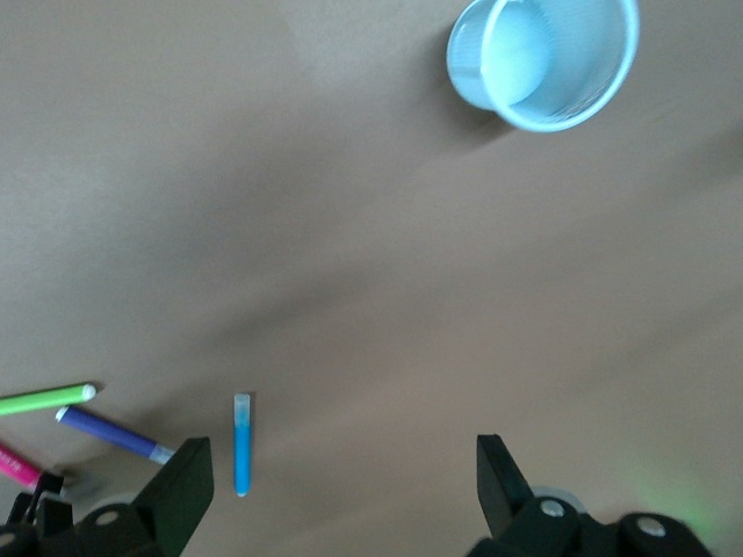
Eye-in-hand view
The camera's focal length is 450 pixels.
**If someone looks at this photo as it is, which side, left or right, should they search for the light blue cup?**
Right.

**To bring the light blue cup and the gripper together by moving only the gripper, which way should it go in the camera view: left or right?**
Right.

